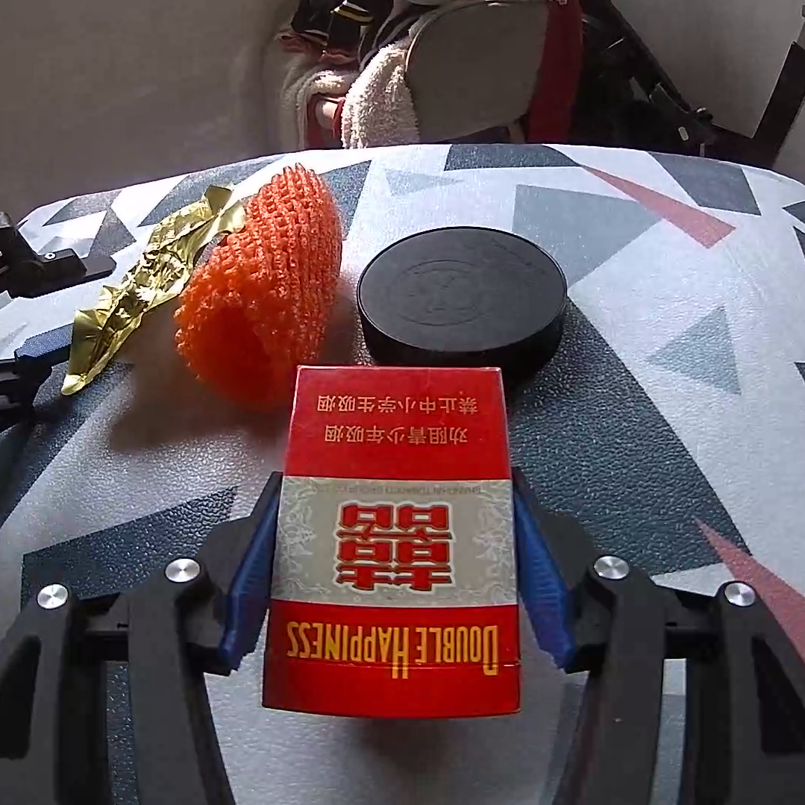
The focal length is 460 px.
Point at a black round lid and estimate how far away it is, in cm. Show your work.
Position in the image: (464, 301)
Endpoints: (358, 281), (564, 320)
Span in pixels = √((564 − 358)² + (320 − 281)²) = 210 px
Actual span ≈ 9.0 cm
Depth = focal length × actual span ÷ span in pixels = 460 × 9.0 ÷ 210 = 19.7 cm
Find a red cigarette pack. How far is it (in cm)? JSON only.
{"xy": [393, 547], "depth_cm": 9.5}
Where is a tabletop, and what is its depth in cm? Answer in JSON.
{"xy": [733, 354], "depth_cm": 17.0}
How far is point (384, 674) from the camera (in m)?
0.08
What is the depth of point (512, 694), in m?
0.07
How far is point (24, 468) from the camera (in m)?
0.17
